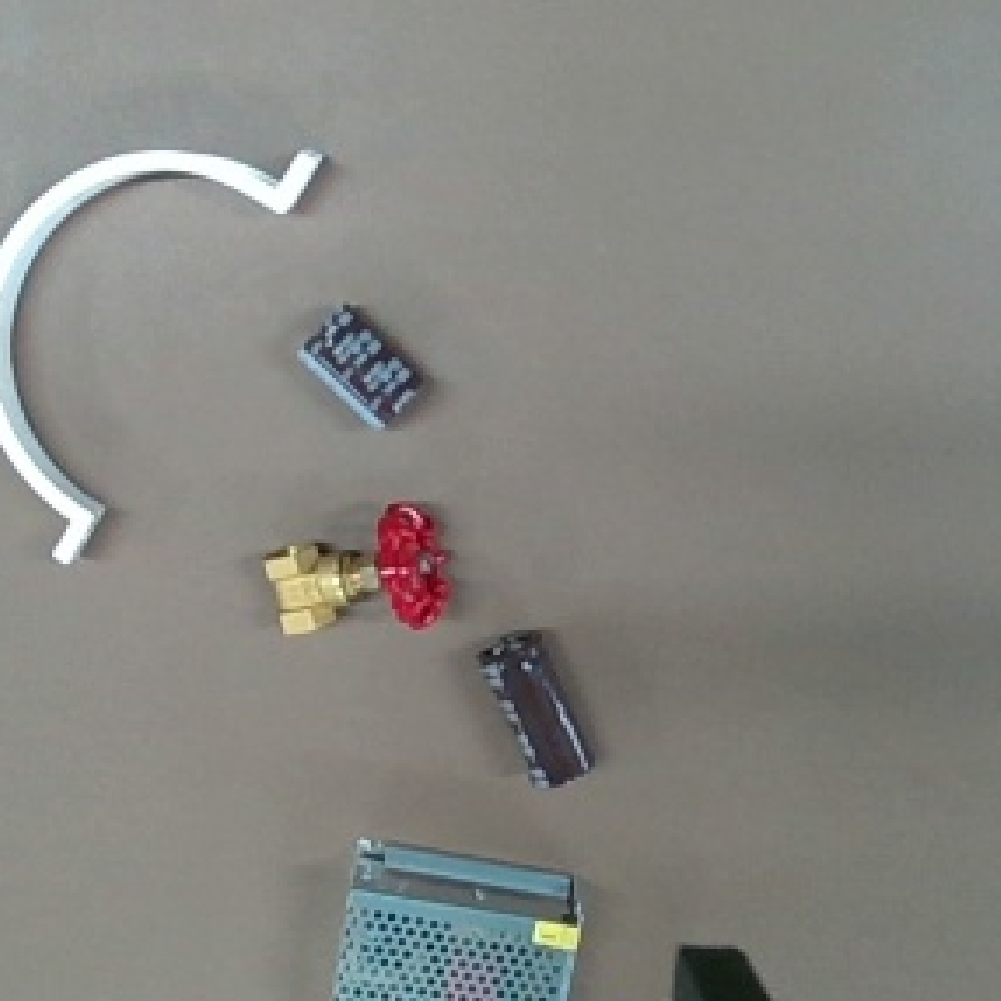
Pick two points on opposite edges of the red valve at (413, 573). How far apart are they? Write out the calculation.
Physical size ≈ 5.1 cm
Opposite edges: (405, 501), (420, 626)
Size in the image = sqrt((420 - 405)^2 + (626 - 501)^2) = 126 px
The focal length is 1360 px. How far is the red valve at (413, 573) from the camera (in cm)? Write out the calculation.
Distance from the camera = focal length * physical size / size in the image = 1360 * 5.1 / 126 = 55.0 cm
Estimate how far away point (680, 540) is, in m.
0.577
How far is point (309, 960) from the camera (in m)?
0.623
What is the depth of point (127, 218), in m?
0.569
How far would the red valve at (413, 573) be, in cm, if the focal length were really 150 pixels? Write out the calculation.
Distance from the camera = focal length * physical size / size in the image = 150 * 5.1 / 126 = 6.1 cm
